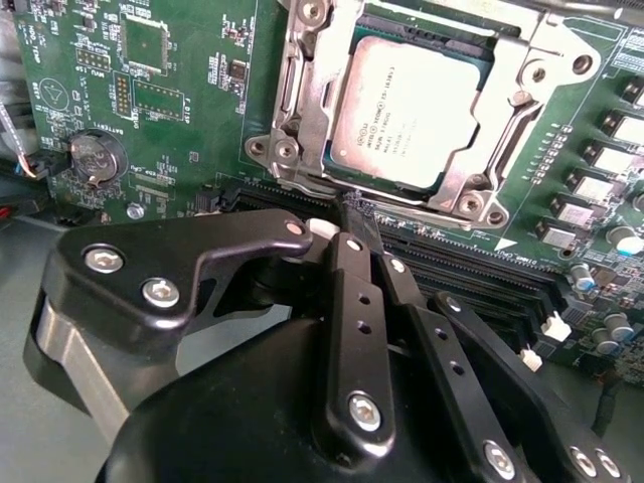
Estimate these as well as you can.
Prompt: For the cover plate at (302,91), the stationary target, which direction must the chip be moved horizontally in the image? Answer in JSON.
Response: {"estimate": "left"}

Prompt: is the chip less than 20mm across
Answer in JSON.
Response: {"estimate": false}

